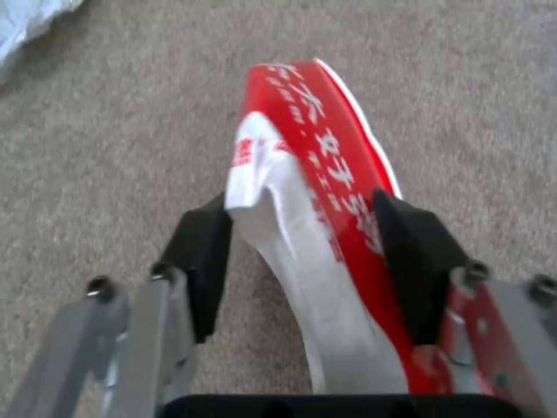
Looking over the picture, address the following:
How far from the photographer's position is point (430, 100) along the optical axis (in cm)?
18.3

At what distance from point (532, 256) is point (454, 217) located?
0.149 ft

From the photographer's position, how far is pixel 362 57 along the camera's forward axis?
0.627ft

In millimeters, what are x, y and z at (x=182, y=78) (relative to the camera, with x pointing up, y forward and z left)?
(64, 185, 63)

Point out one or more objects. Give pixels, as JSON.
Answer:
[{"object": "flattened cup", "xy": [313, 220]}]

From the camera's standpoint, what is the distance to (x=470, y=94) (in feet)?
0.605

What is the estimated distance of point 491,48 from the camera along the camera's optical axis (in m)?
0.194

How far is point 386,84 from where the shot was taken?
0.609 ft

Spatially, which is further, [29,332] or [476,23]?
[476,23]

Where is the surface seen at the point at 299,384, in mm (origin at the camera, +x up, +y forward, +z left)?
(-67, 144, -10)

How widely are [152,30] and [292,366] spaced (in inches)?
7.42

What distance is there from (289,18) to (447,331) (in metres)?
0.179

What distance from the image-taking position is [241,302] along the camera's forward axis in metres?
0.153

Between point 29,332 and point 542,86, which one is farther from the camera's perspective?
point 542,86

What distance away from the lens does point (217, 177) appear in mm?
167

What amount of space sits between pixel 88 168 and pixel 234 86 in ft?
0.313

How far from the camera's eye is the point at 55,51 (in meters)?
0.187
